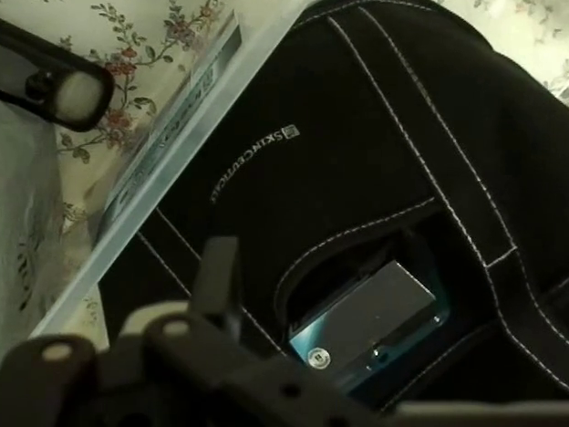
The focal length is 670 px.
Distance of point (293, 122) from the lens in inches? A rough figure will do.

18

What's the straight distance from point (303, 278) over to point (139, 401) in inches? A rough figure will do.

13

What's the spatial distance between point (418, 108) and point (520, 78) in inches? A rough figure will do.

3

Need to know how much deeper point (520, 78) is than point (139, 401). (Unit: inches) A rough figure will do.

12

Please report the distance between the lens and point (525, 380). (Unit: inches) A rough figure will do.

19

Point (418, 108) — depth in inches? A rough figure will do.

17

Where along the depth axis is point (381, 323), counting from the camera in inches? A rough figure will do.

16

